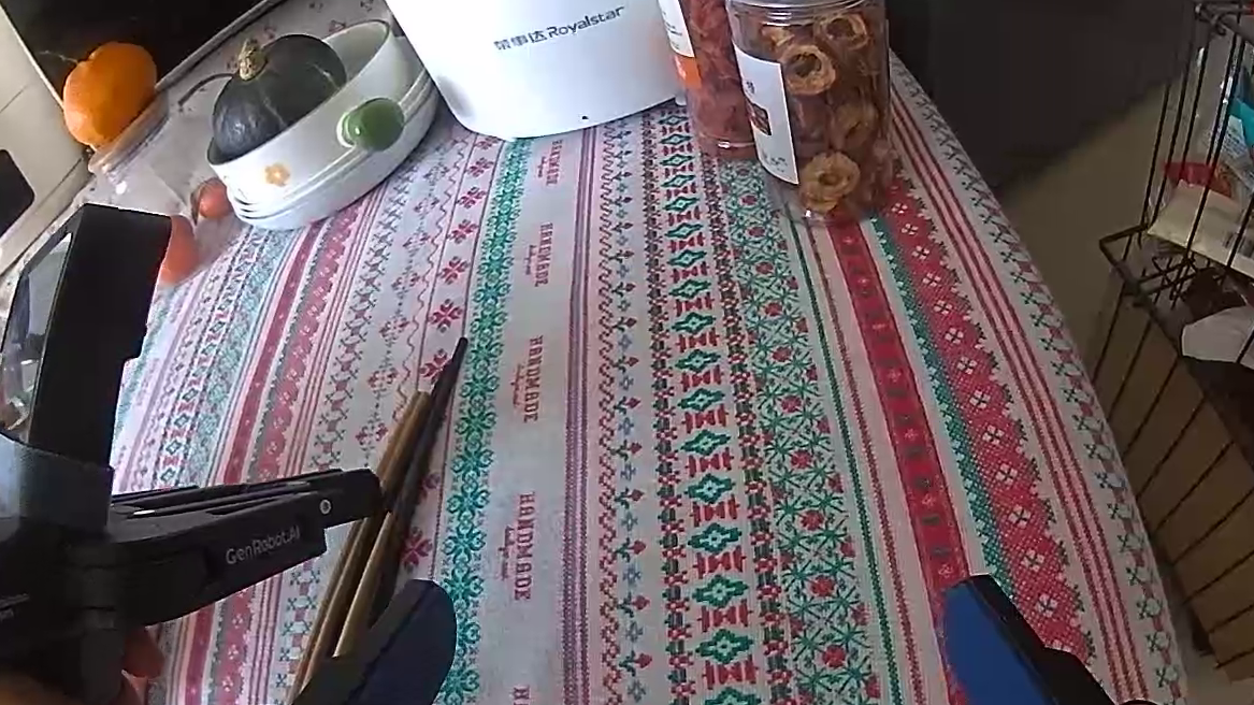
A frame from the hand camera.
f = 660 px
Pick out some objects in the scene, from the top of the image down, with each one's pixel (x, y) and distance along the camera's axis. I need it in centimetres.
white bowl: [377, 60]; 32.3 cm
dark green pumpkin: [272, 87]; 30.6 cm
white bowl: [321, 199]; 34.2 cm

